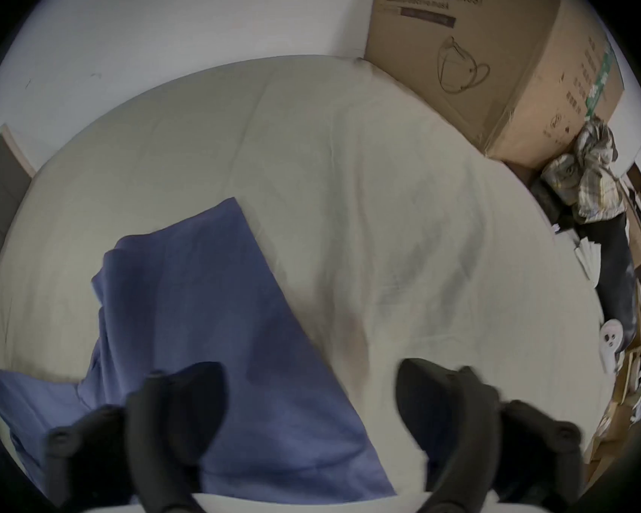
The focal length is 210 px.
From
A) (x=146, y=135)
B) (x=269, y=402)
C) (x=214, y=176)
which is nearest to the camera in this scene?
(x=269, y=402)

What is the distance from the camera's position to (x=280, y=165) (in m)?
0.191

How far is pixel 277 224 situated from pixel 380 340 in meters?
0.109

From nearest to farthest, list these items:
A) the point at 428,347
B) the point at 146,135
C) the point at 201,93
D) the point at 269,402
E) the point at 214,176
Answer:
1. the point at 269,402
2. the point at 428,347
3. the point at 214,176
4. the point at 146,135
5. the point at 201,93

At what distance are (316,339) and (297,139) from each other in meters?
0.203

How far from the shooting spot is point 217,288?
0.130m

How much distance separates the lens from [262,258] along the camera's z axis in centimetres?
14.0

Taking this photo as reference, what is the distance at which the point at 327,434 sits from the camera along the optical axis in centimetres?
9.4

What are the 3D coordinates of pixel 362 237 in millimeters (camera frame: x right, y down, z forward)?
(31, -15, 159)

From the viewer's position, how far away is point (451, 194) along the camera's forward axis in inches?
7.81

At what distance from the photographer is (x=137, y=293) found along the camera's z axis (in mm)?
126

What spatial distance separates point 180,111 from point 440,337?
1.512ft

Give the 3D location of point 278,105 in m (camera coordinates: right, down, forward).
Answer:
(-0.059, -0.222, 0.261)

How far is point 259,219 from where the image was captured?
160mm

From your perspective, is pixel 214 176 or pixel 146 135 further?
pixel 146 135

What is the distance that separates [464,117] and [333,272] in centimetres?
39.4

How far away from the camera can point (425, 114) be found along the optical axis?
30.4 cm

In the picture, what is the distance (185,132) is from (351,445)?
1.215 feet

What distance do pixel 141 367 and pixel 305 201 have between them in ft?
0.622

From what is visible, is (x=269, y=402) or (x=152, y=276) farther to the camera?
(x=152, y=276)

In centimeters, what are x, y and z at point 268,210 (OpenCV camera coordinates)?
(-4.1, -3.6, 16.4)

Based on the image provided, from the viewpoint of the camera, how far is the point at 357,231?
0.529 feet
